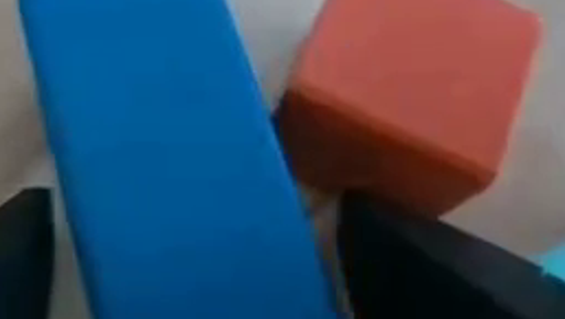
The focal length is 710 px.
Looking through the camera, the orange-red cube near (414,93) is about 101mm away.
Looking through the camera, the blue bar near (179,214) is about 87mm away.
Looking through the camera, pixel (388,7) is about 106mm away.
Looking through the camera, pixel (245,276) is about 87mm away.
Looking through the camera, pixel (108,80) is about 90mm away.
Looking through the camera, pixel (418,183) is about 107mm away.
